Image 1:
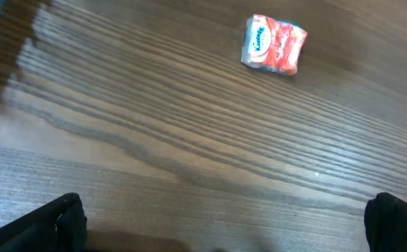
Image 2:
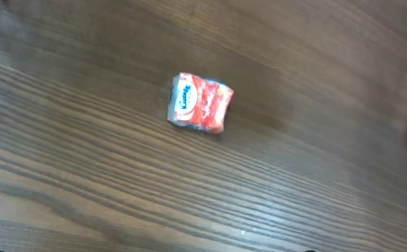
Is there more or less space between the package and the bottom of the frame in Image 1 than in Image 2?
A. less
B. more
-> B
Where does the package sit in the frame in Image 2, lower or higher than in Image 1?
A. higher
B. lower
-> B
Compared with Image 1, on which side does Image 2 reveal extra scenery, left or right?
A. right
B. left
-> A
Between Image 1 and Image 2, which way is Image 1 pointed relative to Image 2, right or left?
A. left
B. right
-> A
